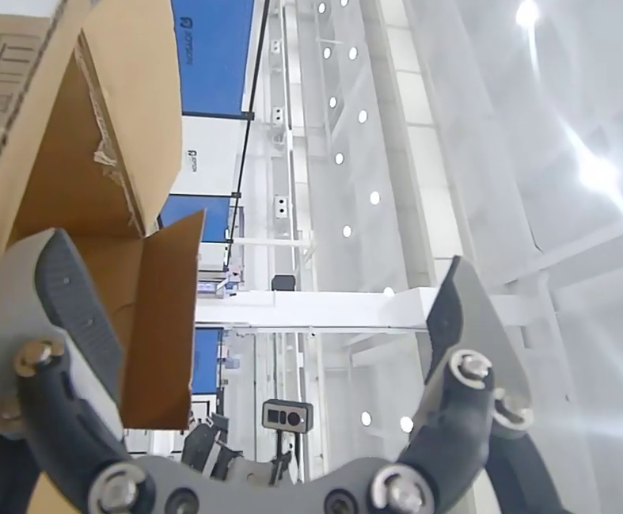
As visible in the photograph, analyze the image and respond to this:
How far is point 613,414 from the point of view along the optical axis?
3988mm

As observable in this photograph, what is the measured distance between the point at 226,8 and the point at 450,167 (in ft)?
13.439

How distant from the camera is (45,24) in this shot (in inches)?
8.19

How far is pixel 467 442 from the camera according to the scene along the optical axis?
74 millimetres

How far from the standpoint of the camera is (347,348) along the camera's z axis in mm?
6876

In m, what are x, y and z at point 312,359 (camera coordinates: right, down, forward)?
(0.013, 1.833, 6.883)

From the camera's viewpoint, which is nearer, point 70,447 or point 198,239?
point 70,447

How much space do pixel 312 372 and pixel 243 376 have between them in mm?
1238

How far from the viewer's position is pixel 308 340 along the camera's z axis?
274.65 inches

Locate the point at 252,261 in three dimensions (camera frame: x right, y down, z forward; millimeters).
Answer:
(-1020, 82, 6634)

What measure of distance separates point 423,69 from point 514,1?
1.473 m

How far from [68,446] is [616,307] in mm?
4956

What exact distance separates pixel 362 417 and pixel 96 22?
688.0 cm

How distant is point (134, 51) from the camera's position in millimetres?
292

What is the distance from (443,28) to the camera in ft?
18.074

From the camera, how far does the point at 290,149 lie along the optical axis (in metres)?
7.214

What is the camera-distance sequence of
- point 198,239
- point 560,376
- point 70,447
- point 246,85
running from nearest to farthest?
point 70,447 → point 198,239 → point 246,85 → point 560,376

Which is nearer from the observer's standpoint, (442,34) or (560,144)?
(560,144)

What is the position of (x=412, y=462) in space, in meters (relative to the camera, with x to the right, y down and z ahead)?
(0.018, 0.037, 0.071)

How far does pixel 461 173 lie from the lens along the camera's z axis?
211.50 inches

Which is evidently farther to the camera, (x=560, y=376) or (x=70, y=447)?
(x=560, y=376)

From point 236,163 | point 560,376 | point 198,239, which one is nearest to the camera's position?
point 198,239

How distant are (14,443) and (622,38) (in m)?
5.061
